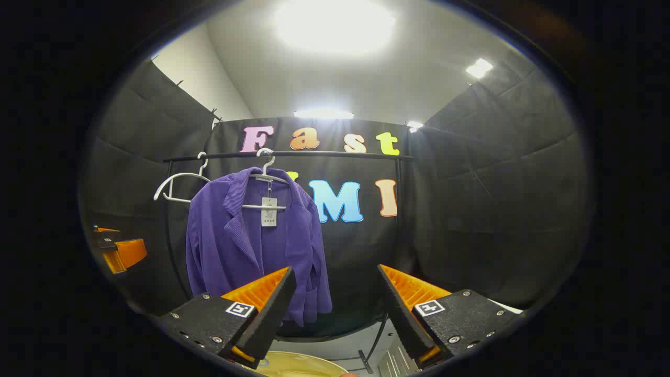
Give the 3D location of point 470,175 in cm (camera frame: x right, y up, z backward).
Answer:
(70.6, 9.8, -66.6)

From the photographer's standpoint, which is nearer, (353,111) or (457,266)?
(457,266)

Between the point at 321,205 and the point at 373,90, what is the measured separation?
225.2 cm

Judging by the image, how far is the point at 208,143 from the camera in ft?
3.545

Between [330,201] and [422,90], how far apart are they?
8.003 feet

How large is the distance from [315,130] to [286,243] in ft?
3.515

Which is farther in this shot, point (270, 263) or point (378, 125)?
point (378, 125)

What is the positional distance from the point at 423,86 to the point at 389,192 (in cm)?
215.2

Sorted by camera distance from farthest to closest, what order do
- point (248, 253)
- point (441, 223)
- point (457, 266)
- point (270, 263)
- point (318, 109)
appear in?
point (318, 109), point (441, 223), point (457, 266), point (270, 263), point (248, 253)

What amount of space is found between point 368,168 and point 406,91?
6.499 feet

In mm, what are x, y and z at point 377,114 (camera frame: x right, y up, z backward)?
(747, 1588, -2695)

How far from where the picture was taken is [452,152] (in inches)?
31.84

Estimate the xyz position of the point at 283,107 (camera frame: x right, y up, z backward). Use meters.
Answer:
(-0.926, 1.705, -2.541)

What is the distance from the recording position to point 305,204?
51.8cm

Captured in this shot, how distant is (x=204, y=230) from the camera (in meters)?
0.268

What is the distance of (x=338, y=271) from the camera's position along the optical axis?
88.1 cm

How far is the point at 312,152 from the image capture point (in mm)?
481

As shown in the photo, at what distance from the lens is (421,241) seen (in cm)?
92.4

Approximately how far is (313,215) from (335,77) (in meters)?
2.338

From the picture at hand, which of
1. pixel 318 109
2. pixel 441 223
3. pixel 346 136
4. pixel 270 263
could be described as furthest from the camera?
pixel 318 109

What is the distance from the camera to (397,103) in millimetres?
2332

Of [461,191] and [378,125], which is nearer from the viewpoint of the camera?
[461,191]

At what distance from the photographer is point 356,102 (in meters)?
2.426
